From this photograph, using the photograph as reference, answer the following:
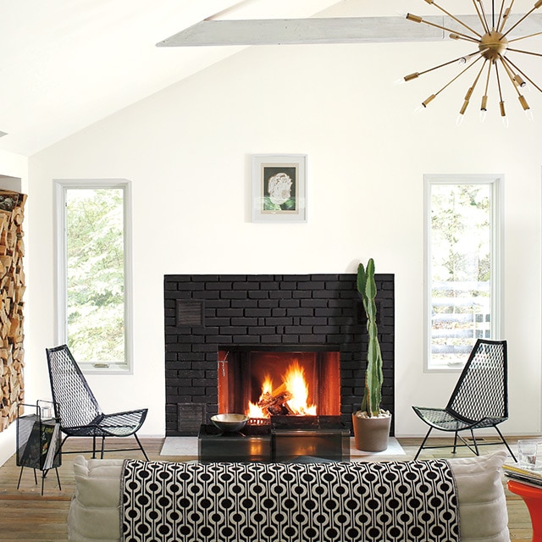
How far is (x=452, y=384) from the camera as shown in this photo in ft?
18.7

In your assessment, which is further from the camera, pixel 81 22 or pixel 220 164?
pixel 220 164

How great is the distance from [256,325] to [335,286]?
713 millimetres

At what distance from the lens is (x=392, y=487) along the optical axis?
216cm

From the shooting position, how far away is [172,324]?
566cm

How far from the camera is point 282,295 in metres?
5.64

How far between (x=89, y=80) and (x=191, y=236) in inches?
61.5

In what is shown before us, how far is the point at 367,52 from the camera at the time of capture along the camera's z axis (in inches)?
220

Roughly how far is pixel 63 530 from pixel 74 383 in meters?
1.45

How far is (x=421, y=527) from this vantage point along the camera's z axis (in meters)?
2.14

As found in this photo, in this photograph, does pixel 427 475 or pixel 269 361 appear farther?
pixel 269 361

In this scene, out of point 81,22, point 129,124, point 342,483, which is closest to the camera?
point 342,483

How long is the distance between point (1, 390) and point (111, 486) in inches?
124

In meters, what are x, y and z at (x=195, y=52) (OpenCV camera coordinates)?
(-0.55, -1.58, 5.07)

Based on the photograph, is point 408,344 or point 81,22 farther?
point 408,344

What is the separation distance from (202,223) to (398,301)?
1.69 metres

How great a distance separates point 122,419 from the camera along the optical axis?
4.95 meters

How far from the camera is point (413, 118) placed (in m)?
5.59

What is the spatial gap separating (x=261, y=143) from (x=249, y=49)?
75 cm

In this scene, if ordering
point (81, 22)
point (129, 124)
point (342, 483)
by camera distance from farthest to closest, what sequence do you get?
point (129, 124)
point (81, 22)
point (342, 483)

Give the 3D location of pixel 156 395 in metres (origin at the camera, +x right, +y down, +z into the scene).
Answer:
(-0.93, 1.00, 5.68)

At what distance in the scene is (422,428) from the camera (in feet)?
18.7

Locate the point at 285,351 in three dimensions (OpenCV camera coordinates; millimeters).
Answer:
(121, 658, 5719)
